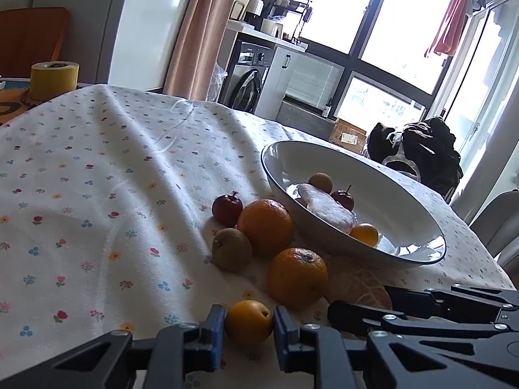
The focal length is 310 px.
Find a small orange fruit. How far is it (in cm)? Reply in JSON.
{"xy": [249, 322], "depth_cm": 14.3}
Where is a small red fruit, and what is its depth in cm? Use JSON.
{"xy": [227, 209], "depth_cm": 23.6}
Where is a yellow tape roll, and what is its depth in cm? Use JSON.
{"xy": [54, 80], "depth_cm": 34.2}
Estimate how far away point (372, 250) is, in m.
0.21
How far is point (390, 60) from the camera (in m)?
2.18
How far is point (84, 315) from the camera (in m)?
0.14
